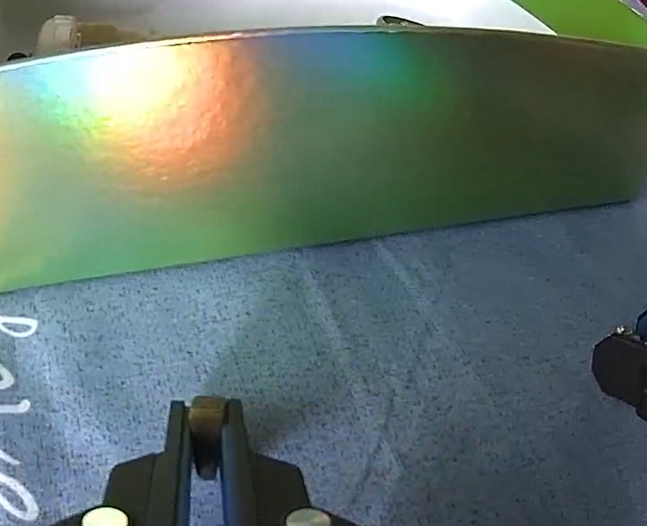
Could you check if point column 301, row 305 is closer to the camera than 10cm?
No
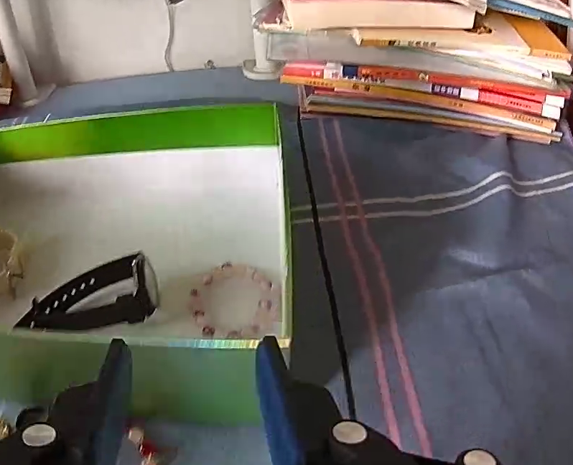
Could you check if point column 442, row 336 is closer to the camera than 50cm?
Yes
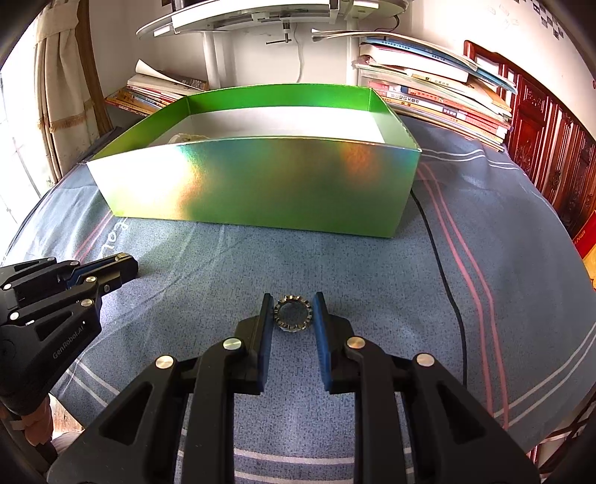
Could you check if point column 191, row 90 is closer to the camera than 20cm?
No
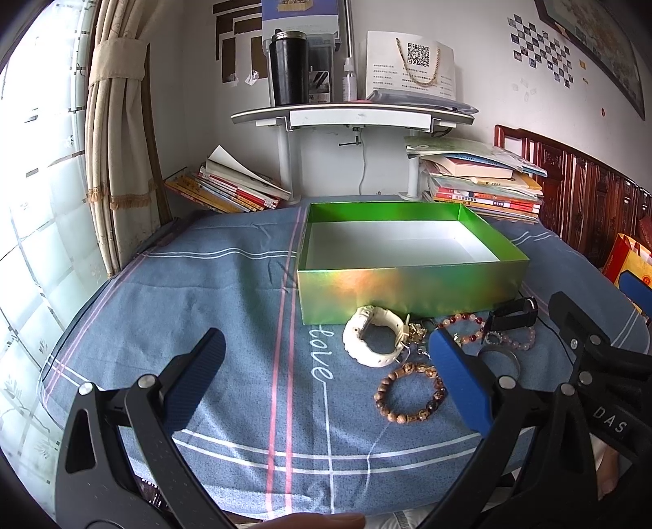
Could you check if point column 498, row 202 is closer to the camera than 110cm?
Yes
